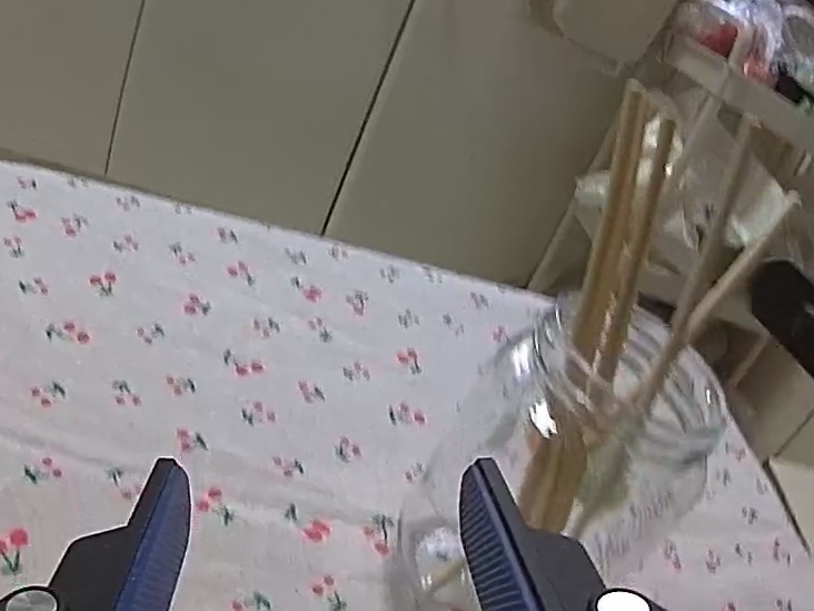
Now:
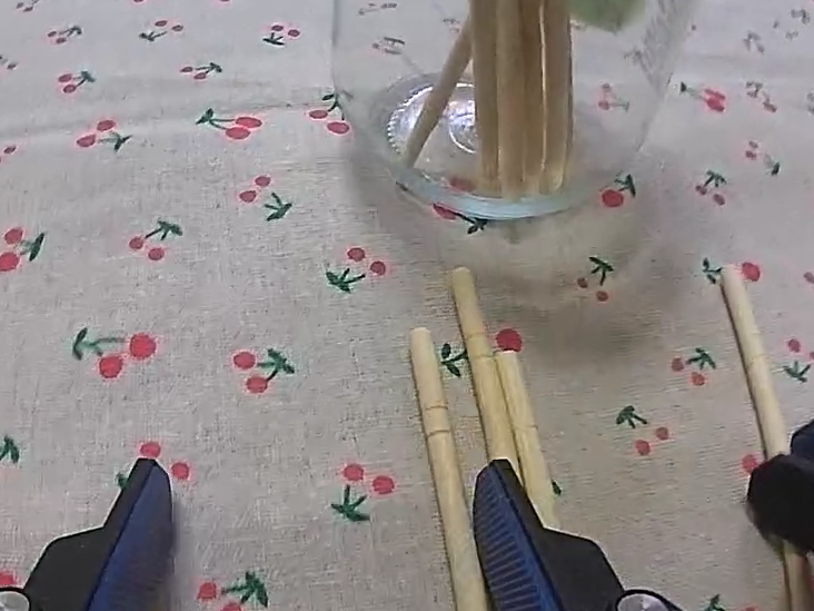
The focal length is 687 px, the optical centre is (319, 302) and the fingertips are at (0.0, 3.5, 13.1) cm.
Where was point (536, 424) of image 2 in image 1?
out of view
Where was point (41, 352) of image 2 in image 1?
out of view
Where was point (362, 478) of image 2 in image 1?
out of view
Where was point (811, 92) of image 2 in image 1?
[711, 550]
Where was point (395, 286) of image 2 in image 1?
out of view
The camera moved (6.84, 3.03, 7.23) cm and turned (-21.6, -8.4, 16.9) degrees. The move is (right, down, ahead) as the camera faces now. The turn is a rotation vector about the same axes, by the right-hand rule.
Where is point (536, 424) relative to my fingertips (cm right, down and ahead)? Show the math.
Same point in image 1: out of view, so can't triangulate
Depth by eye: about 13.6 cm
Right of the camera: about 4.5 cm
Down from the camera: about 2.5 cm
Offset = (right, down, depth) - fingertips = (4.5, 2.5, 13.6) - (0.0, 3.5, 13.1) = (4.5, -1.0, 0.5) cm
Between the fingers? maybe
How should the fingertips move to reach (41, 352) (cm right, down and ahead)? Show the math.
Same point in image 1: out of view, so can't triangulate
Depth by eye: about 14.4 cm
Right of the camera: about -6.2 cm
Down from the camera: about 1.1 cm
Offset = (right, down, depth) - fingertips = (-6.2, 1.1, 14.4) - (0.0, 3.5, 13.1) = (-6.2, -2.4, 1.3) cm
Between the fingers? no
